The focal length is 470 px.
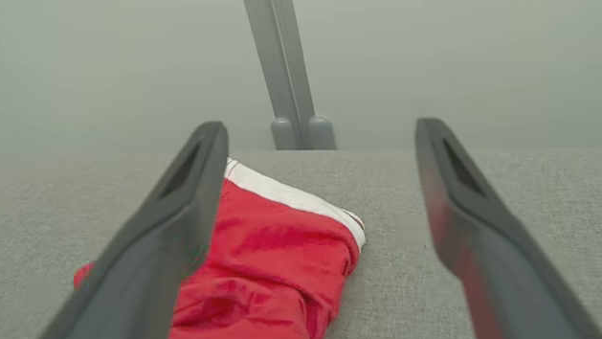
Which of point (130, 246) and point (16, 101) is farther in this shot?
point (16, 101)

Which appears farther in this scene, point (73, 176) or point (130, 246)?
point (73, 176)

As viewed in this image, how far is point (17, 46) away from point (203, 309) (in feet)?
2.74

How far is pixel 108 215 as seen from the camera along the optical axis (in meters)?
0.44

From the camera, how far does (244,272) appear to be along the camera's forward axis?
301 mm

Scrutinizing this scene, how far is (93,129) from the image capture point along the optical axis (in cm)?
95.0

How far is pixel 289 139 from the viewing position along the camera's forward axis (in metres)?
0.82

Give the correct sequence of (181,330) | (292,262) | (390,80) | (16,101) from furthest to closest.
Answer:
(16,101) → (390,80) → (292,262) → (181,330)

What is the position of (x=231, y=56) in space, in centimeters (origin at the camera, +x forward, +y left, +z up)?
(75.8, 11.4, 18.4)

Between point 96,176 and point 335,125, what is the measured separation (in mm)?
396

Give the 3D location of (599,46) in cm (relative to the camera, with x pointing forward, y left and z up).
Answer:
(58.8, -38.7, 15.8)

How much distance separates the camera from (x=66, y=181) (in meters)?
0.52

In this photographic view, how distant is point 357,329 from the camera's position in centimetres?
29.6

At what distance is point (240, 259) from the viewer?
308 millimetres

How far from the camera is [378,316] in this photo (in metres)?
0.30

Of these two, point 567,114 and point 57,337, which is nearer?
point 57,337

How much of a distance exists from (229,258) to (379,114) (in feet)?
1.61

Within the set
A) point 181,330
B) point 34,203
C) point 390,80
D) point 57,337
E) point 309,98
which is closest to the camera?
point 57,337

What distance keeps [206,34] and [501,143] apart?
492 millimetres

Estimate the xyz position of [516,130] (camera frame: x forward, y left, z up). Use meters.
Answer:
(0.693, -0.318, 0.057)

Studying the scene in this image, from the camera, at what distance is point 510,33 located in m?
0.61

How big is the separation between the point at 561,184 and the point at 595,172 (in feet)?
0.11
